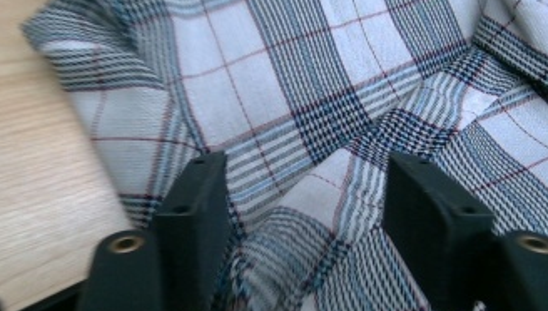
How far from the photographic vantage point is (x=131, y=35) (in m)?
0.146

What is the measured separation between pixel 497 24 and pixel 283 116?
0.455 ft

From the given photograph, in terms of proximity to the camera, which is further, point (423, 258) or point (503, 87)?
point (503, 87)

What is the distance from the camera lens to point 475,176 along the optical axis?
0.537 ft

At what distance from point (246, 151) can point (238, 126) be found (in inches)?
0.49

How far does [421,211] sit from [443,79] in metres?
0.130

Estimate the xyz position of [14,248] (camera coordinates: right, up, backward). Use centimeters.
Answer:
(-8.8, -3.2, -12.1)

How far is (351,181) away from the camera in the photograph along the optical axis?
141 mm

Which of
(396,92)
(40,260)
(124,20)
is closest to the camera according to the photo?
(40,260)

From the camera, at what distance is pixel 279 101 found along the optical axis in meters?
0.162

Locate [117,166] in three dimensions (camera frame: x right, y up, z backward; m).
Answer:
(-0.057, -0.004, -0.132)

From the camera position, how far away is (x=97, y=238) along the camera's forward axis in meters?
0.128

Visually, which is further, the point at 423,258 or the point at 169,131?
the point at 169,131

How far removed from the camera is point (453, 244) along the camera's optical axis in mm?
70

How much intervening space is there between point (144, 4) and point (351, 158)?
0.112m

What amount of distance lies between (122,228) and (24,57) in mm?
87

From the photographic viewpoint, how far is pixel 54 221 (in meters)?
0.127

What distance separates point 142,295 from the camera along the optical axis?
53mm

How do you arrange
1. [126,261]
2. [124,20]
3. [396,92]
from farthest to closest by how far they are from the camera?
[396,92] > [124,20] > [126,261]

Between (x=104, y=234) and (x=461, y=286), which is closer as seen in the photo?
(x=461, y=286)

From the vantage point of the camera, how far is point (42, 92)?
14.7 centimetres

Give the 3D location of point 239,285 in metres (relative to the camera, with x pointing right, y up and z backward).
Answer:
(-0.009, -0.036, -0.099)

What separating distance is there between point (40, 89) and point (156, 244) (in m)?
0.118
